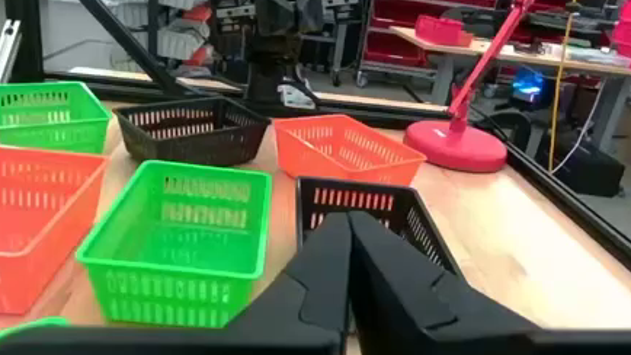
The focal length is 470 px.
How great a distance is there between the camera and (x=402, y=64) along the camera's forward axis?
348.5 cm

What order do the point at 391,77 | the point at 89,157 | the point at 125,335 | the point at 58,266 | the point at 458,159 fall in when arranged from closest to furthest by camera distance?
1. the point at 125,335
2. the point at 58,266
3. the point at 89,157
4. the point at 458,159
5. the point at 391,77

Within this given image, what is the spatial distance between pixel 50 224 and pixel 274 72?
45.4cm

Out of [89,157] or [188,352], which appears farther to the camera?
[89,157]

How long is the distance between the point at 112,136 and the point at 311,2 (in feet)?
0.931

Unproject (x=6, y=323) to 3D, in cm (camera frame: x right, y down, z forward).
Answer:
(-19.1, 9.0, 28.9)

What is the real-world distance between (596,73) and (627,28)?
0.970ft

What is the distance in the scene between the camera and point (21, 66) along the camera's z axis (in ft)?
2.128

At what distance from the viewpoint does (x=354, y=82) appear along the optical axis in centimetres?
352.9

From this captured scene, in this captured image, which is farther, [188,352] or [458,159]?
[458,159]

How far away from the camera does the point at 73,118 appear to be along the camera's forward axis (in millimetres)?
562

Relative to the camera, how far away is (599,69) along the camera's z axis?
1963 millimetres

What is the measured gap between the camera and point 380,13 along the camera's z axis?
11.153 feet

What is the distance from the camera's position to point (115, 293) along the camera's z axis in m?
0.283

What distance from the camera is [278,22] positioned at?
0.533 m

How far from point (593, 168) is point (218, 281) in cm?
244.0

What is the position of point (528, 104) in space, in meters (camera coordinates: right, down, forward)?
(1.363, -0.474, 3.044)

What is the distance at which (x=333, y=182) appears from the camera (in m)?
0.412

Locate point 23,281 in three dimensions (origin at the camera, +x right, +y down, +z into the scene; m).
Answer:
(-0.172, 0.061, 0.275)

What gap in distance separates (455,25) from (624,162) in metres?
1.439

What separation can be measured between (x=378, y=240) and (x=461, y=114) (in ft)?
1.968

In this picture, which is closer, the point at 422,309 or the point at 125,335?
the point at 125,335

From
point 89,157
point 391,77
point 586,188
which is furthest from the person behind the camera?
point 391,77
